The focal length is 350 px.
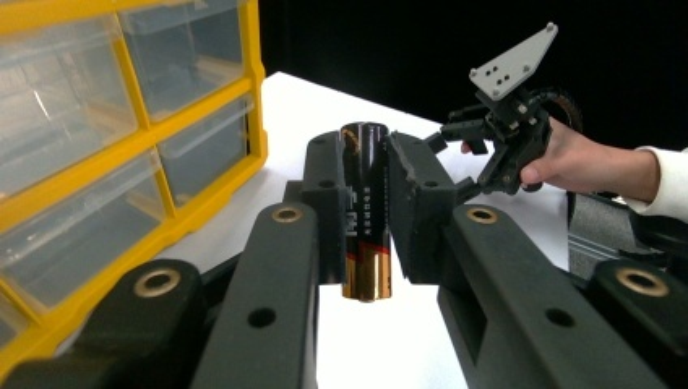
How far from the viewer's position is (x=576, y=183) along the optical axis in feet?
1.19

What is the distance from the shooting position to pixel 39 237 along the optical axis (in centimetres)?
21.3

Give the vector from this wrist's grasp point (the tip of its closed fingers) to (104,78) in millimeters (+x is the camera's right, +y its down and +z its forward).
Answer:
(-158, -70, 116)

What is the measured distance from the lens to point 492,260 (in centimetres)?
6.5

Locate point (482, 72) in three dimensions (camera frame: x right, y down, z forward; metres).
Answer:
(0.133, -0.118, 0.336)

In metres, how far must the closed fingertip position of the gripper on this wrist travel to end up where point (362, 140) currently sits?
0.01

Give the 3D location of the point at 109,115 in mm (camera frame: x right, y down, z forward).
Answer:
(-159, -54, 237)

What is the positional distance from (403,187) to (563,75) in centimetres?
114.9

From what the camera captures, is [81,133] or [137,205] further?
[137,205]

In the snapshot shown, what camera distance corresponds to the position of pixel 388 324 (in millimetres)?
297

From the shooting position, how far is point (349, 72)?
125.3 cm

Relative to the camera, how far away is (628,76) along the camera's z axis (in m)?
0.94

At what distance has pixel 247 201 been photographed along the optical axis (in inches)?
15.34

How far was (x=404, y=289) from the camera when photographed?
0.33 metres

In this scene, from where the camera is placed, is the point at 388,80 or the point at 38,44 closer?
the point at 38,44

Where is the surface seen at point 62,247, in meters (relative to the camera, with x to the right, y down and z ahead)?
(-0.193, 0.036, 0.239)

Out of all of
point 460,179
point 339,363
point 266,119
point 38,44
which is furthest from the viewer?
point 266,119

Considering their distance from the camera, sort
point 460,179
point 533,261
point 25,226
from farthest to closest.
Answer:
point 460,179 → point 25,226 → point 533,261

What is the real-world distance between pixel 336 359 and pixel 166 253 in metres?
0.18

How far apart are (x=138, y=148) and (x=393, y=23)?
103.1cm

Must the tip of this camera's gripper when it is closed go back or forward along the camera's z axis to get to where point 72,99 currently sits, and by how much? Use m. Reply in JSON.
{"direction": "forward", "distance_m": 0.104}

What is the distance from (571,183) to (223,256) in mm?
361

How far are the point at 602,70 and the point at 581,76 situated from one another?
0.05 meters

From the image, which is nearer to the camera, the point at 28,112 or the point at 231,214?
the point at 28,112

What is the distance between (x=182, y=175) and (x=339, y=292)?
0.18 m

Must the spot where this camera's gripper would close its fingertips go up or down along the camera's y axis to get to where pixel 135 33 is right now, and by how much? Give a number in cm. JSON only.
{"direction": "up", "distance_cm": 9.8}

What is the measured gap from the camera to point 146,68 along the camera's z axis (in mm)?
247
